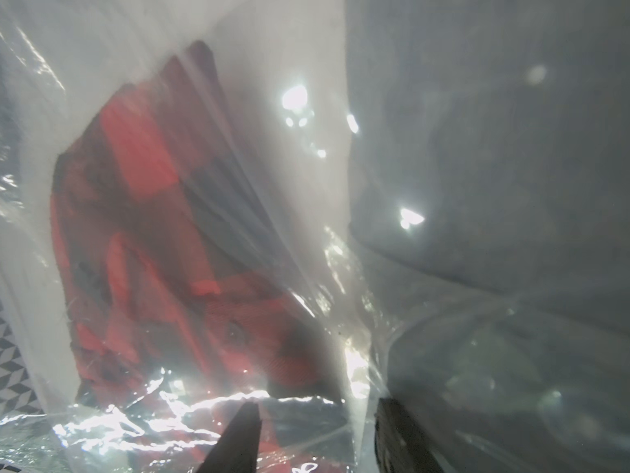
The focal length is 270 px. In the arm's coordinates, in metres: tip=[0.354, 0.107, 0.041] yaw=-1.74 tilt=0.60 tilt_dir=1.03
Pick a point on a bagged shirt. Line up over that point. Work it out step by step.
Bagged shirt: at (153, 212)
Going straight down, the gripper lands at: (313, 367)
Error right in the image ~ -0.074 m
Error up in the image ~ 0.055 m
Image right, in the arm's axes = (cos(yaw), sin(yaw)) = (cos(-1.74), sin(-1.74)) = (-0.168, -0.986)
Image up, in the arm's axes = (-sin(yaw), cos(yaw)) = (0.986, -0.168)
Move = error right * image right + error up * image up = -0.074 * (-0.168, -0.986) + 0.055 * (0.986, -0.168) = (0.067, 0.064) m
Goal = tip + move = (0.354, 0.107) + (0.067, 0.064) = (0.421, 0.171) m
Length of the move = sqrt(0.067**2 + 0.064**2) = 0.093 m
Already lined up (within 0.02 m)? 0.093 >= 0.02, so no
